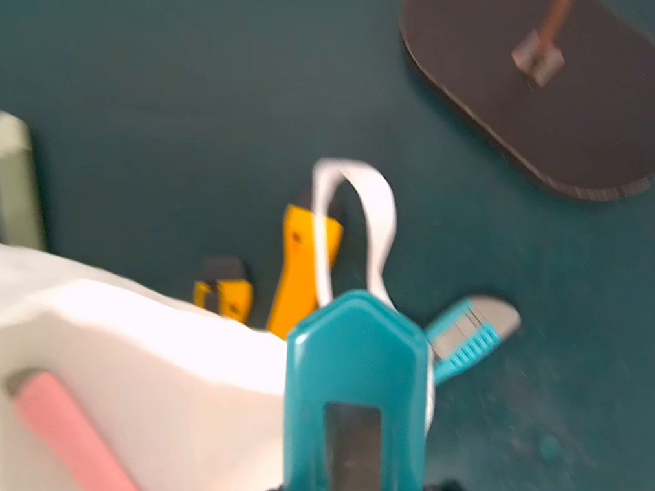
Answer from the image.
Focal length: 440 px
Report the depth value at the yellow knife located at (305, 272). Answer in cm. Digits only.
31.1
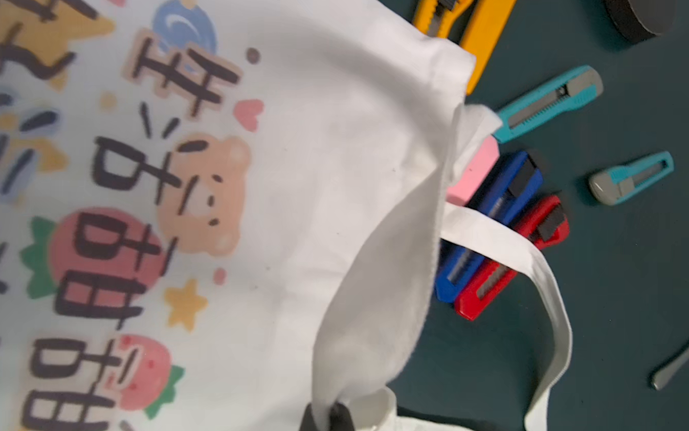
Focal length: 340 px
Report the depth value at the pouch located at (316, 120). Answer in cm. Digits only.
20.3
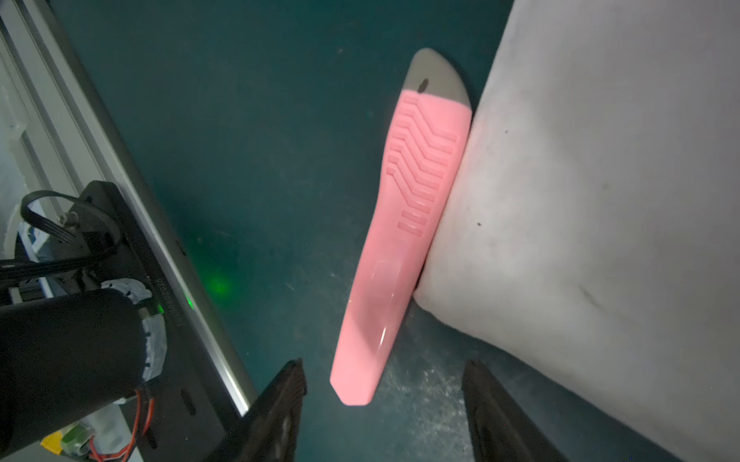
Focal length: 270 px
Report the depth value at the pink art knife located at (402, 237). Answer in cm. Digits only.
12.0
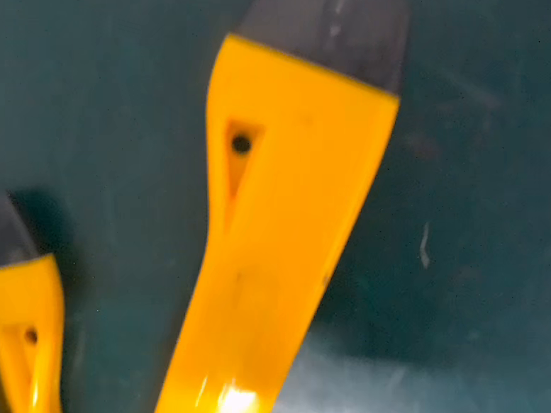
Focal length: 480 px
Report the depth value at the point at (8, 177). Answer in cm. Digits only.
12.2
